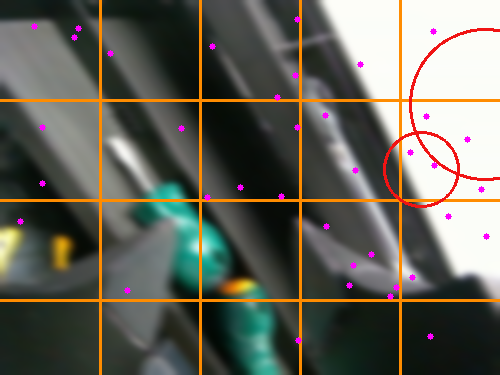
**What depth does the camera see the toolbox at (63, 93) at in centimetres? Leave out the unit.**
15.7

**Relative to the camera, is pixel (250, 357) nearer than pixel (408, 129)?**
yes

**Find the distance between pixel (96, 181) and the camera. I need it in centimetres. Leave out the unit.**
15.6

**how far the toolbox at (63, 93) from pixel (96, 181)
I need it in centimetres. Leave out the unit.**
4.9

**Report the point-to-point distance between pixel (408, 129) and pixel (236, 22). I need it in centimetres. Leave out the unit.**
45.1

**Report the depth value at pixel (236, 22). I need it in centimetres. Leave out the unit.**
15.9

